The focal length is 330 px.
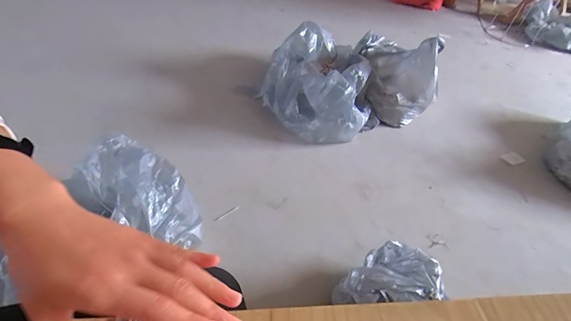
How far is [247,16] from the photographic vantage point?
2.25 meters

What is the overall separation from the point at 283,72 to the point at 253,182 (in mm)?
564

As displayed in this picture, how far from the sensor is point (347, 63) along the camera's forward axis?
5.061ft

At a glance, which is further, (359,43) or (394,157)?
(359,43)

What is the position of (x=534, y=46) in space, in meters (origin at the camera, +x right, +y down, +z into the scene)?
(1.714, -0.788, 2.261)

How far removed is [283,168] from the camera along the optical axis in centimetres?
113.7

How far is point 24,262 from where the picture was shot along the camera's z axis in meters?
0.22

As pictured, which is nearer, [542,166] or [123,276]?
[123,276]

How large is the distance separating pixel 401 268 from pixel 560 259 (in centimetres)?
67.0

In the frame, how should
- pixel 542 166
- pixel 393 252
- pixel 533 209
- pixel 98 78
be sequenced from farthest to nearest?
pixel 98 78, pixel 542 166, pixel 533 209, pixel 393 252

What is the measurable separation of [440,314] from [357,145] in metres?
1.04

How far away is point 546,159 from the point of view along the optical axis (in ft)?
4.45

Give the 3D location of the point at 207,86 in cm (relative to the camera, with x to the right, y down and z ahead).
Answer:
(-39.5, -37.9, 167.0)

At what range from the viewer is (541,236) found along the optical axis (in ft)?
3.27

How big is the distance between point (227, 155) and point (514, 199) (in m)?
1.01

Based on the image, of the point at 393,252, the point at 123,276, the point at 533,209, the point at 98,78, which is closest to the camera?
the point at 123,276

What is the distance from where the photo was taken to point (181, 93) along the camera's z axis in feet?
5.24

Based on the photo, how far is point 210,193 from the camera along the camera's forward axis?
1045 millimetres

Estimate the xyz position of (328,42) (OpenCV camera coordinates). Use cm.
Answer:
(19.6, -53.6, 149.5)

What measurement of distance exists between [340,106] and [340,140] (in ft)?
0.41

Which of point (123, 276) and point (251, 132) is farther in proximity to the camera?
point (251, 132)

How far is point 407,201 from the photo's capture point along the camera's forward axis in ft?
3.57

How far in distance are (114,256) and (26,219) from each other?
6.8 centimetres
